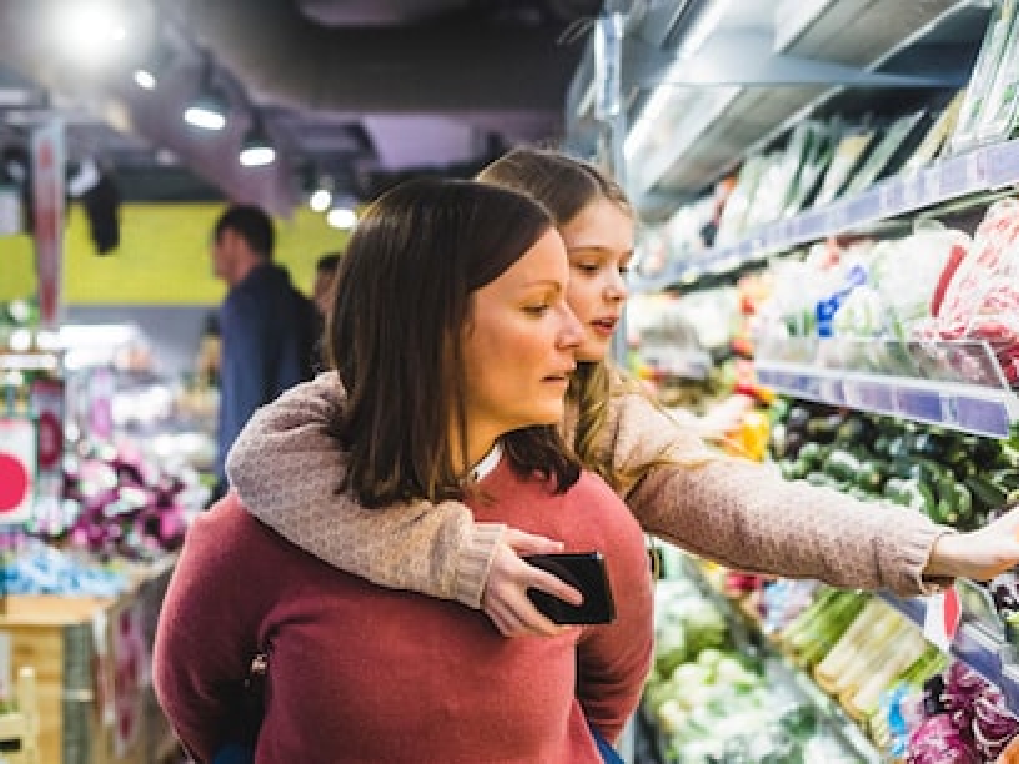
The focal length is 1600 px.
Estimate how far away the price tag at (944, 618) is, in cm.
221.9
